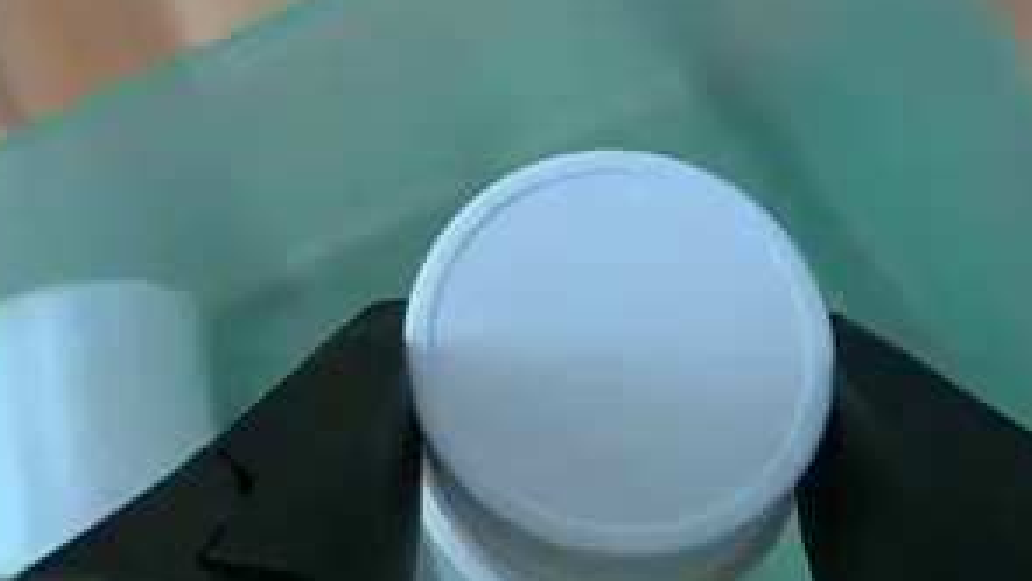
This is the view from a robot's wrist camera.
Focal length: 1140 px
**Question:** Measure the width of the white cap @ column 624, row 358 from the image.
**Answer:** 33 mm

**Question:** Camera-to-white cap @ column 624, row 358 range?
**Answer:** 91 mm

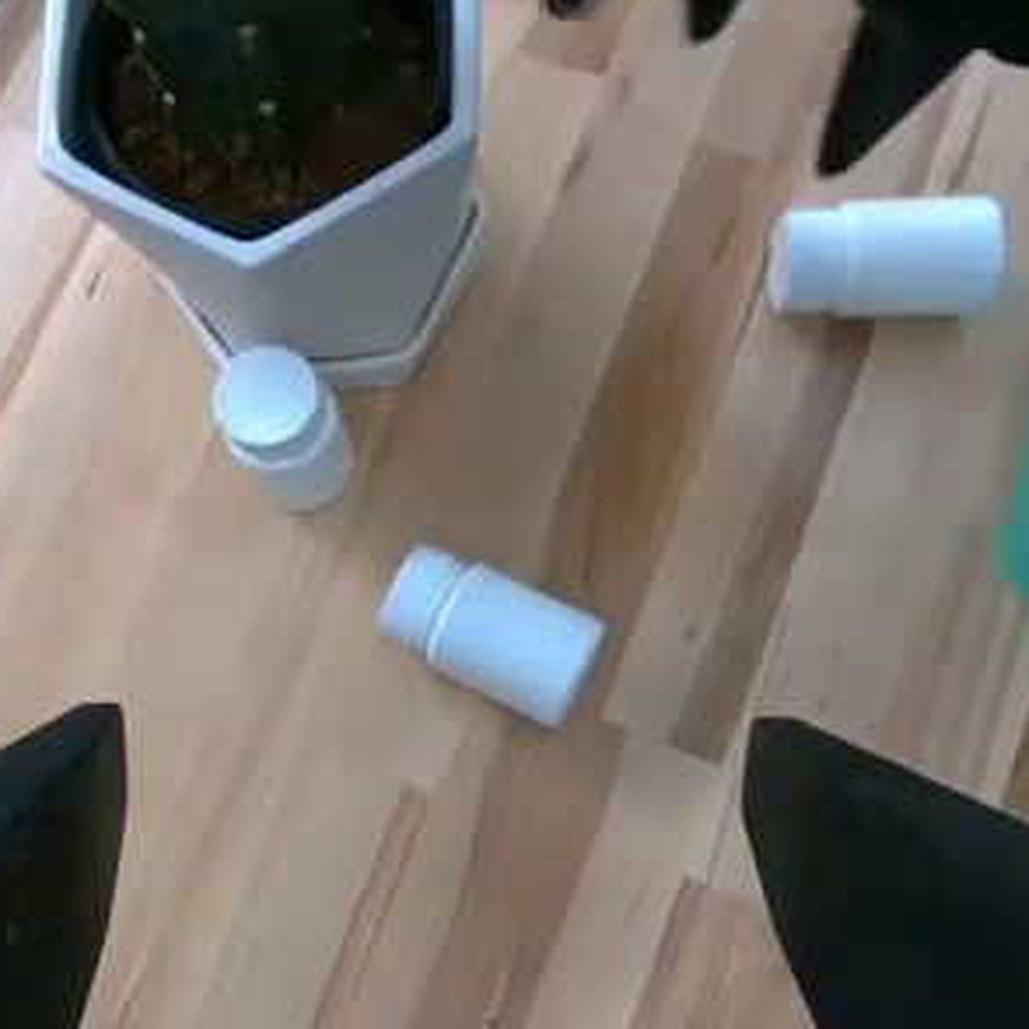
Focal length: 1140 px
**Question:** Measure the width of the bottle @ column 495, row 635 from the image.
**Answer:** 38 mm

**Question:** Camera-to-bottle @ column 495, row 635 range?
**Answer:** 379 mm

